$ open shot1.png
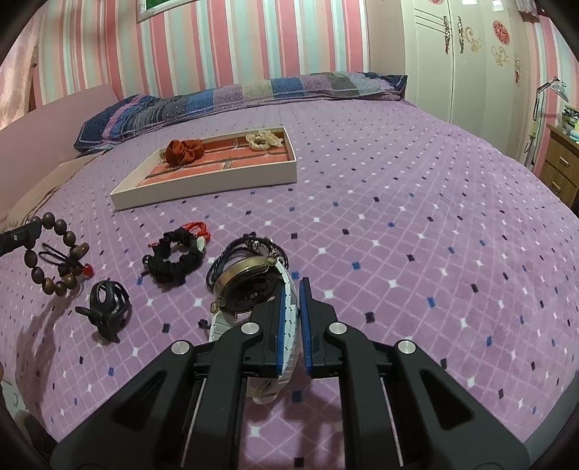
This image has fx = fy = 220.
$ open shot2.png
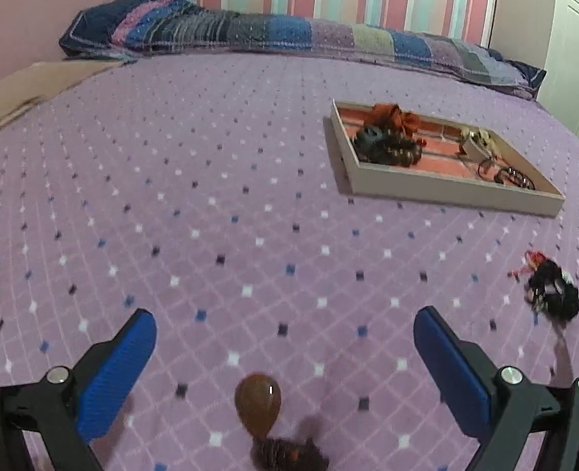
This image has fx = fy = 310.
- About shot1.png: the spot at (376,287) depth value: 164mm
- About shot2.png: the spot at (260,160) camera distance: 364mm
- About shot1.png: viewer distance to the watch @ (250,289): 124mm
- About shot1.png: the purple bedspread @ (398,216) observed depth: 231mm
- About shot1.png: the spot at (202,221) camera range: 259mm
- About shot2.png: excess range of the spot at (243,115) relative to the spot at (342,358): 303mm
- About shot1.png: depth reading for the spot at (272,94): 1024mm
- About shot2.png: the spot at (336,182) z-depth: 337mm
